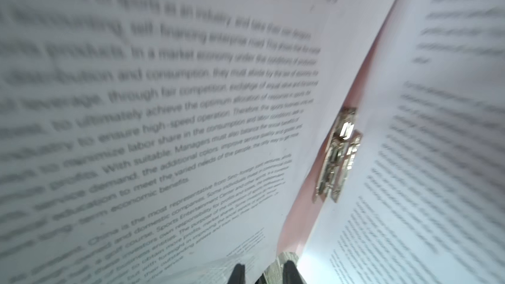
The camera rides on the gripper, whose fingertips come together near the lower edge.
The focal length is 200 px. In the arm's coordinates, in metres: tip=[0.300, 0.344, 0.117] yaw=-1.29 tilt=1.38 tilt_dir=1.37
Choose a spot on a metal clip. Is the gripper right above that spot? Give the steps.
Metal clip: at (343, 144)
Where the gripper would land: (414, 252)
Gap right in the image ≈ -0.058 m
Gap up in the image ≈ 0.063 m
Image right, in the arm's axes = (cos(yaw), sin(yaw)) = (cos(-1.29), sin(-1.29)) = (0.277, -0.961)
Image up, in the arm's axes = (-sin(yaw), cos(yaw)) = (0.961, 0.277)
Move = gap right × image right + gap up × image up = -0.058 × (0.277, -0.961) + 0.063 × (0.961, 0.277) = (0.044, 0.073) m
Target = tip + move = (0.300, 0.344) + (0.044, 0.073) = (0.344, 0.417) m
Length of the move = √(0.044² + 0.073²) = 0.085 m
Lined up (within 0.02 m)? 0.085 ≥ 0.02, so no
